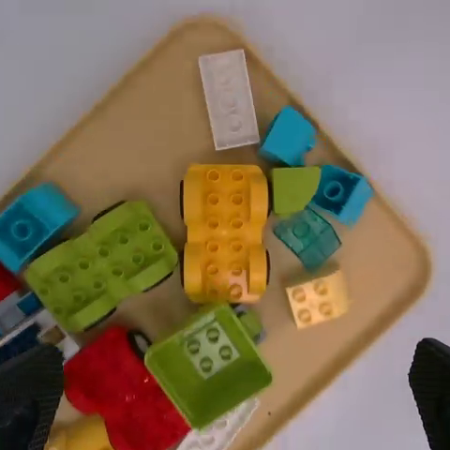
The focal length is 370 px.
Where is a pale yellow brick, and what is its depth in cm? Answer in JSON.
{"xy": [318, 298], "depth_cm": 26.9}
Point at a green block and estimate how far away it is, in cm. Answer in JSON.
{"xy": [211, 361], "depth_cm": 25.7}
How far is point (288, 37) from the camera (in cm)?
27.2
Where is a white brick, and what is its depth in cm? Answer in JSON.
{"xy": [231, 98], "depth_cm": 25.9}
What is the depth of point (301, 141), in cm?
25.0
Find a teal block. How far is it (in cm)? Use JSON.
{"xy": [29, 226], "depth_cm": 24.4}
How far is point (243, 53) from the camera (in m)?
0.258
